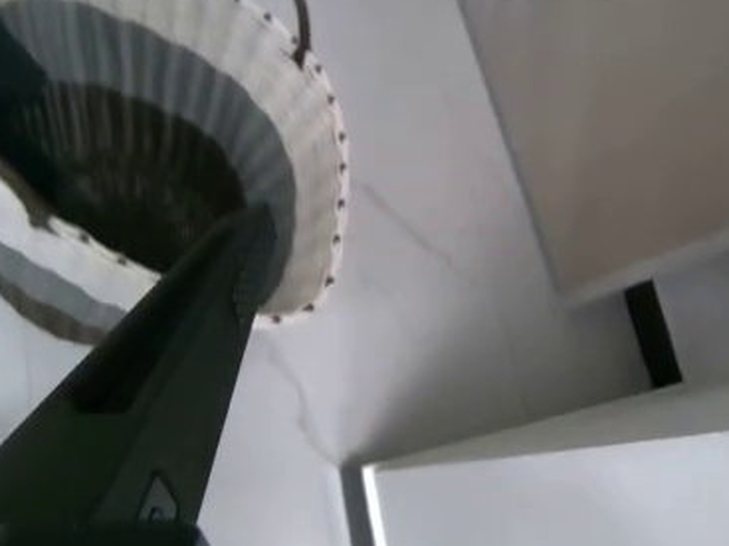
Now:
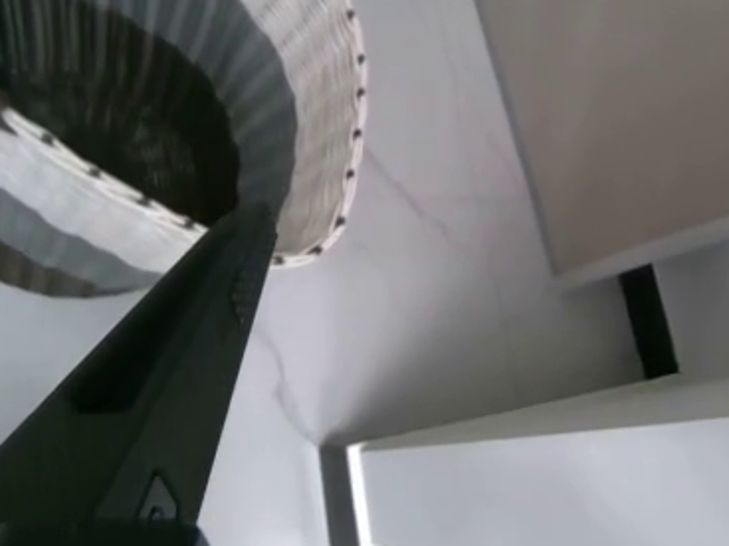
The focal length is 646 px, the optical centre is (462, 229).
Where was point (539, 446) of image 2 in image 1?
[514, 465]
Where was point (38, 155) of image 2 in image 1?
[77, 249]
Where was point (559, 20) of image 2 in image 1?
[549, 55]
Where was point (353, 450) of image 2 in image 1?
[368, 470]
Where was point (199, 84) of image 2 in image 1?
[214, 152]
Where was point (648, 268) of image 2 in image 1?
[649, 283]
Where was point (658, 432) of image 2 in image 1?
[605, 452]
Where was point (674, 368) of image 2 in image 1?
[678, 378]
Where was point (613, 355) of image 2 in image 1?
[618, 367]
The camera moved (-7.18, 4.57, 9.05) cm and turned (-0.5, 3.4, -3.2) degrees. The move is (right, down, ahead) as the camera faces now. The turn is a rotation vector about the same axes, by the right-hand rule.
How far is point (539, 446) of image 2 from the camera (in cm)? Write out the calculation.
In image 1: (514, 465)
Lens distortion: small
Corrected for the turn = (514, 465) rotated by (0.5, -3.4, 3.2) degrees = (462, 460)
Disparity in x = 462 - 539 = -77 px
Pixels from centre = 462 - 462 = 0 px
Depth = (focal length * move right - pixels from centre * move ahead) / disparity = (646 * (-7.18) - 0 * 9.05) / (-77) = (-4638.28 - 0) / (-77) = -4638.28 / (-77) = 60.2 cm
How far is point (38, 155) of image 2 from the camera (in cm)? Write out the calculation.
In image 1: (77, 249)
Lens distortion: small
Corrected for the turn = (77, 249) rotated by (0.5, -3.4, 3.2) degrees = (23, 221)
Disparity in y = 221 - 155 = 66 px
Pixels from centre = 221 - 229 = -8 px
Depth = (focal length * move down - pixels from centre * move ahead) / disparity = (646 * 4.57 - (-8) * 9.05) / 66 = (2952.22 - (-72.4)) / 66 = 3024.62 / 66 = 45.8 cm
